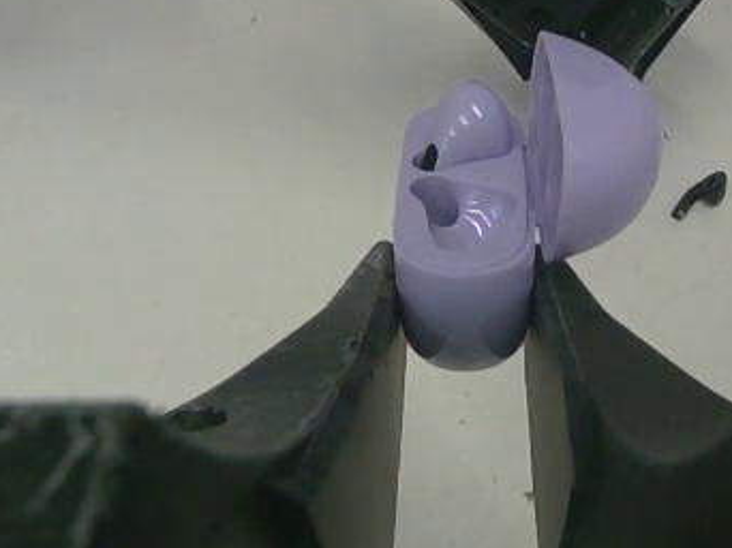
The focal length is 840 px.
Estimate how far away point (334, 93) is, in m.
0.429
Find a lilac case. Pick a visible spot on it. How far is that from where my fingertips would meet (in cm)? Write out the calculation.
Where the fingertips would meet: at (468, 263), depth ≈ 14.9 cm
Lilac case: at (570, 185), depth ≈ 10.9 cm
Ahead = object depth - fingertip depth = 10.9 - 14.9 = -4.0 cm
Right of the fingertips ≈ 1.4 cm
Down from the fingertips ≈ -1.5 cm
Straight-line distance = √(ahead² + right² + down²) = √((-4.0)² + 1.4² + (-1.5)²) = 4.5 cm
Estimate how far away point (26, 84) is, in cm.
41.1
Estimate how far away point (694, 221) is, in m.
0.387
